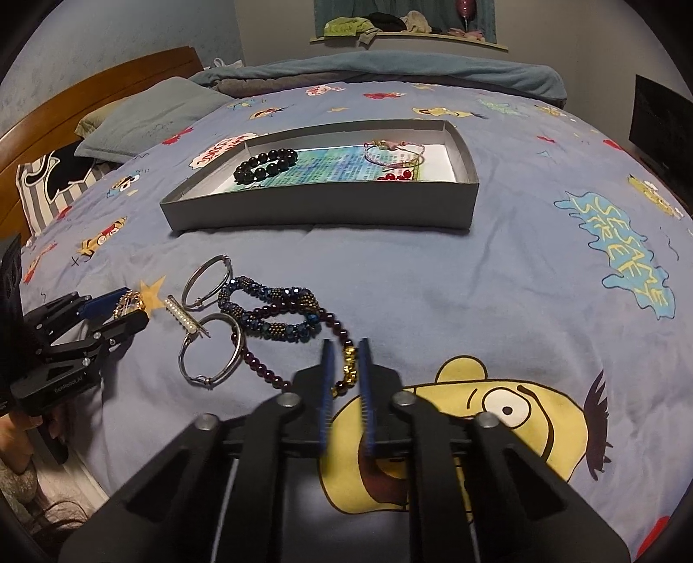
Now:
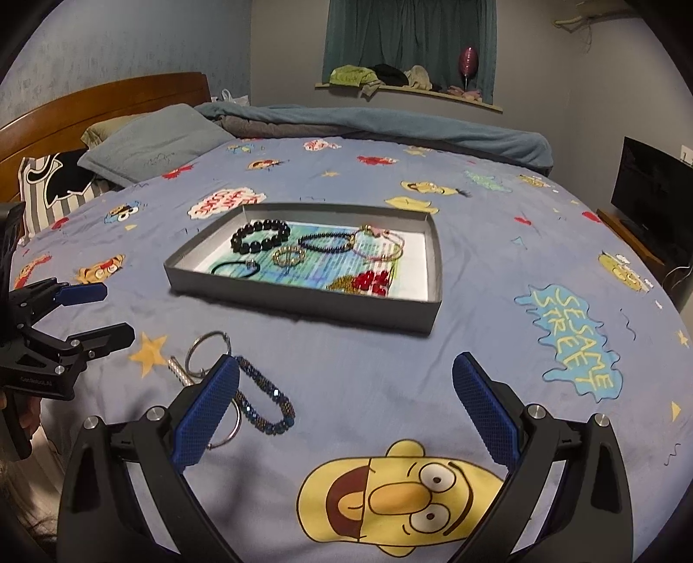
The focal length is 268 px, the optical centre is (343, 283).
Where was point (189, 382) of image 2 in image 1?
[184, 317]
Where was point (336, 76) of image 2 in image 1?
[330, 29]
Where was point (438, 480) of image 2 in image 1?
[508, 410]
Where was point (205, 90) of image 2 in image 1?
[196, 62]
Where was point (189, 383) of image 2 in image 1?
[185, 317]
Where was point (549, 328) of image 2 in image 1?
[597, 234]
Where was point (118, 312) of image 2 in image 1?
[117, 267]
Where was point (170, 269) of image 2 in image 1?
[166, 205]
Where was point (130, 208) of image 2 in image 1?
[131, 177]
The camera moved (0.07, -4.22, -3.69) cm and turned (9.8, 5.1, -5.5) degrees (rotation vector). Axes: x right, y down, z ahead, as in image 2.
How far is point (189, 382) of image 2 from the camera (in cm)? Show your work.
In image 1: (184, 317)
Lens distortion: too large to triangulate
Depth by eye ≈ 17.7 cm
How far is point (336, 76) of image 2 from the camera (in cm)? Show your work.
In image 1: (330, 29)
Lens distortion: too large to triangulate
Depth by eye ≈ 175.5 cm
